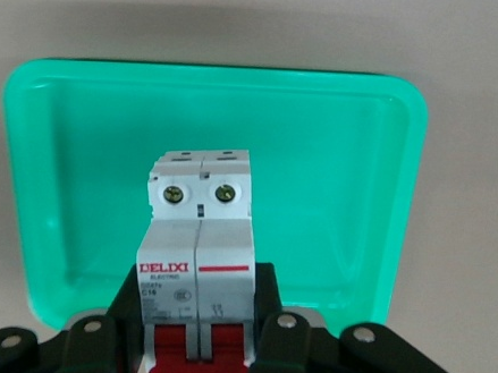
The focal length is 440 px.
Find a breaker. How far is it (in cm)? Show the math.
Location: (196, 255)
Endpoints: (137, 271), (254, 265)
Size in pixels = √((254 − 137)² + (271 − 265)²) = 117 px
Real size ≈ 3.8 cm
Distance = focal length × real size ÷ size in pixels = 440 × 3.8 ÷ 117 = 14.3 cm
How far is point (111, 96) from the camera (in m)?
0.37
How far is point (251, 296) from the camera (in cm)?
14.0
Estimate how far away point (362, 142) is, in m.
0.38
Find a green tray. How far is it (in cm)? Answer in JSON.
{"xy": [332, 138], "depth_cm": 37.6}
